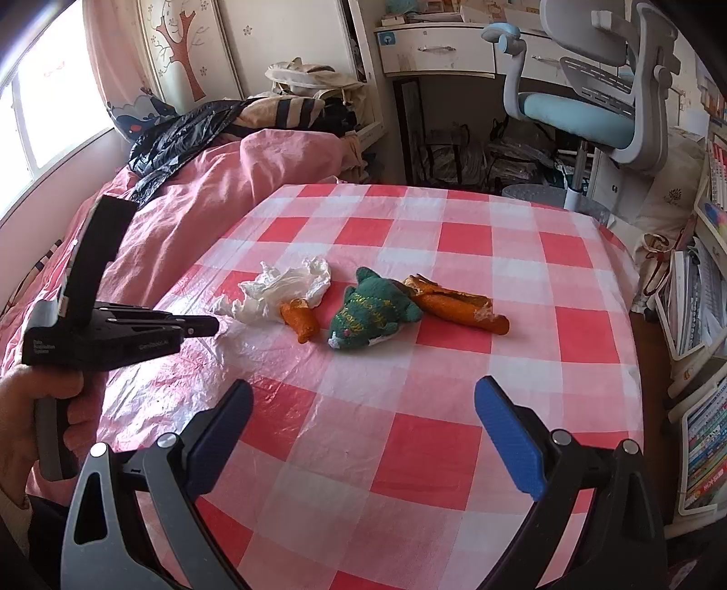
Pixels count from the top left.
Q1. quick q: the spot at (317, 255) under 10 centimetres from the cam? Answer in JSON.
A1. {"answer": false}

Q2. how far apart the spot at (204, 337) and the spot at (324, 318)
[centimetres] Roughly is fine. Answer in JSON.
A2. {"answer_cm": 12}

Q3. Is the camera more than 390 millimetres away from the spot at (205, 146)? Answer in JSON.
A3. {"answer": true}

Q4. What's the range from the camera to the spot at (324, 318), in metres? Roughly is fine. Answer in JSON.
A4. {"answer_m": 0.23}

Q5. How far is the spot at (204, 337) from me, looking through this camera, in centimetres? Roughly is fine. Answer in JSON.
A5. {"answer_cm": 24}

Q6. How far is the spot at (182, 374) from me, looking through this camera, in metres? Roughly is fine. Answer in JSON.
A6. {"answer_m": 0.21}

